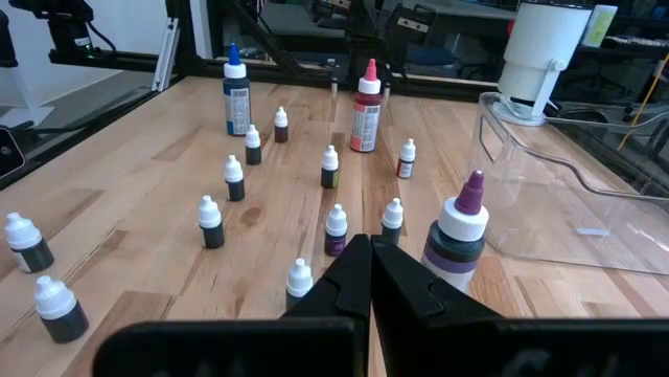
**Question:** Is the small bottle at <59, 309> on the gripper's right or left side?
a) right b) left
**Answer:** b

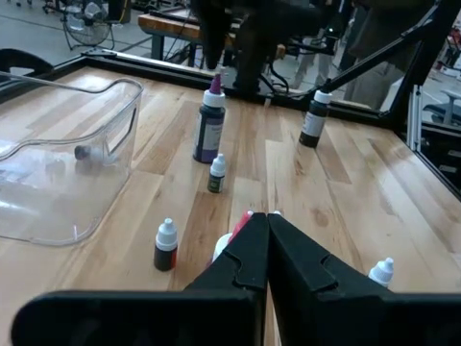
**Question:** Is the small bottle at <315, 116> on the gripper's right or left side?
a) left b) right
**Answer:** b

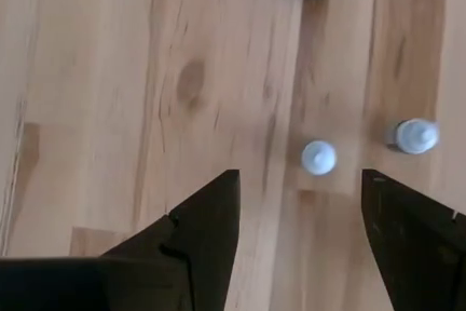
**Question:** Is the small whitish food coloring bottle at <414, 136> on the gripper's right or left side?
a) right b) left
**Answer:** a

